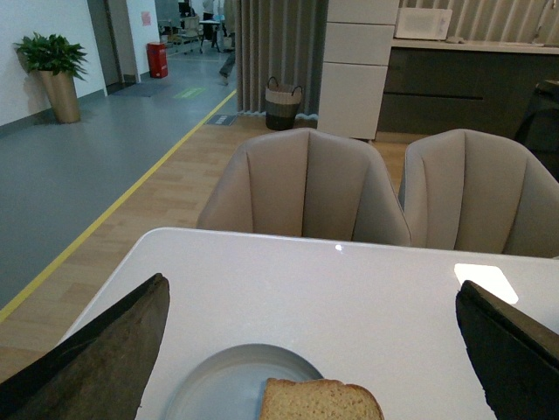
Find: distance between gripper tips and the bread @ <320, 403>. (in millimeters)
351mm.
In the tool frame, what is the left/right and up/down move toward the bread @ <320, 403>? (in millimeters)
39mm right; 312mm down.
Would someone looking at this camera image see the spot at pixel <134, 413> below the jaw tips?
Yes.
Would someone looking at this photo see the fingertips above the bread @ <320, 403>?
Yes.
